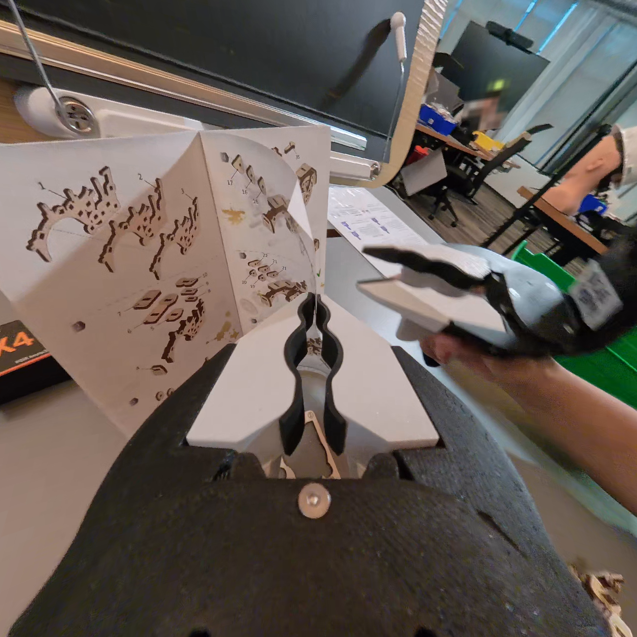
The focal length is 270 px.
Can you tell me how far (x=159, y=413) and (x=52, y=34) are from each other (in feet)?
0.464

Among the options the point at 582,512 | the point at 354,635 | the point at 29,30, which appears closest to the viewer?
the point at 354,635

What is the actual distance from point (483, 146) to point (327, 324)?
168.95 inches

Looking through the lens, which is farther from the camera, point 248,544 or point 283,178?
point 283,178

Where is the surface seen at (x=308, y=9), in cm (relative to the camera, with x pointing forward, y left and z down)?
(14.8, 0.6, -17.1)

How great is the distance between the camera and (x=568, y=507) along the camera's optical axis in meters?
0.274

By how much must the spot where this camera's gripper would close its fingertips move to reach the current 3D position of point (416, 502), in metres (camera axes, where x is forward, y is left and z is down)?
(-0.103, -0.018, 0.049)

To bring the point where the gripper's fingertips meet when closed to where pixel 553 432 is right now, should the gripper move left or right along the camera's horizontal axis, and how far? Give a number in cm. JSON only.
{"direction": "right", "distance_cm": 23.8}

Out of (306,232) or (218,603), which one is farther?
(306,232)

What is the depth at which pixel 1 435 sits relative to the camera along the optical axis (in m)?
0.141

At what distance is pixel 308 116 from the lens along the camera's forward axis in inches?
6.92

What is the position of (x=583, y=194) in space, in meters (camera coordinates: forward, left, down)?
(1.248, -1.237, -0.579)

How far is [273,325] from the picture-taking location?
0.105m

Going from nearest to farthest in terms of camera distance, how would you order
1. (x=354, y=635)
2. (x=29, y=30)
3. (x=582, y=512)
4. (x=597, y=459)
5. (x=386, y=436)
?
(x=354, y=635) → (x=386, y=436) → (x=29, y=30) → (x=597, y=459) → (x=582, y=512)

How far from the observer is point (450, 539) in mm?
45

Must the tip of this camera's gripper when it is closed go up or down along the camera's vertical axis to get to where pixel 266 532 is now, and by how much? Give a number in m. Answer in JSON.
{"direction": "down", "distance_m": 0.051}

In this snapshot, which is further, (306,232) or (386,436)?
(306,232)

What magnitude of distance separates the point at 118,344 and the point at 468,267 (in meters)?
0.228

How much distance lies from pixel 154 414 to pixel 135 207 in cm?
9.1

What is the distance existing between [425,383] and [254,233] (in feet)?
0.392

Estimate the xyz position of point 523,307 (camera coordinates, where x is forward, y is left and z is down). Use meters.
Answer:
(0.189, -0.145, -0.008)

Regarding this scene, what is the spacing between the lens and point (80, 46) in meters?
0.101

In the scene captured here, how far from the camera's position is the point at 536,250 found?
3.626 m

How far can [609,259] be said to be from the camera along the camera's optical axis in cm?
17.1

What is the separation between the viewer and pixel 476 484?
0.056 m

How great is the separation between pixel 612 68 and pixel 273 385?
25.868 feet

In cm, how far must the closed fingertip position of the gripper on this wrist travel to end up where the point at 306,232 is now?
3.4
